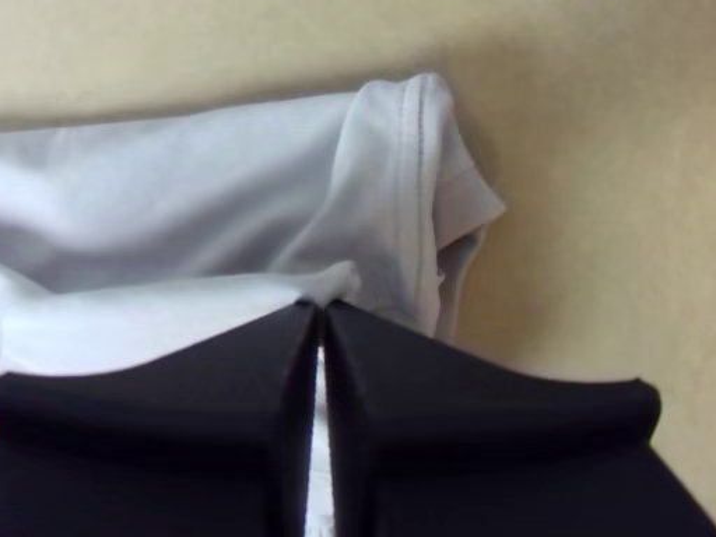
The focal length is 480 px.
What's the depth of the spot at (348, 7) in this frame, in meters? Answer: 0.176 m
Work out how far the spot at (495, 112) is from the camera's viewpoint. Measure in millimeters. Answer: 172 mm
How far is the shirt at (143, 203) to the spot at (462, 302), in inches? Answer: 5.3 in
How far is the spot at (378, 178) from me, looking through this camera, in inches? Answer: 6.0 in
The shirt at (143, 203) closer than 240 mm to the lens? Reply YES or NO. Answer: YES
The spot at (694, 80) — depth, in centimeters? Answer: 15.5 cm
